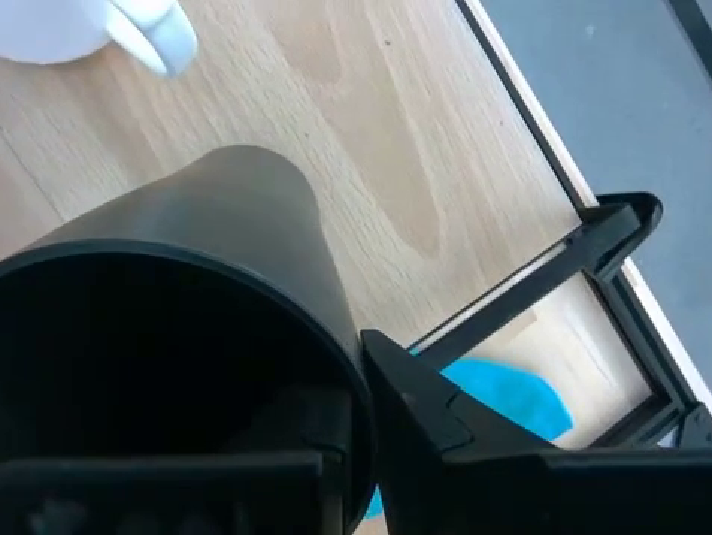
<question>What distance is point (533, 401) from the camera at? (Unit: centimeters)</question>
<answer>39.5 cm.</answer>
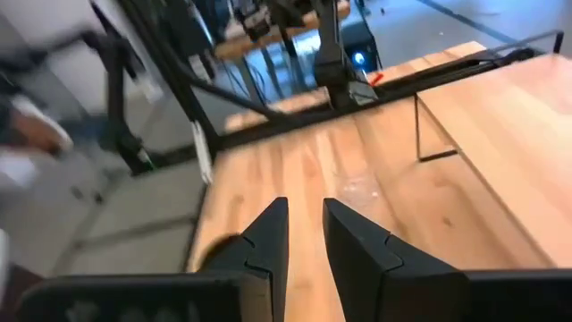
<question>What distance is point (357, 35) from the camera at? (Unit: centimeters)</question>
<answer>213.2 cm.</answer>
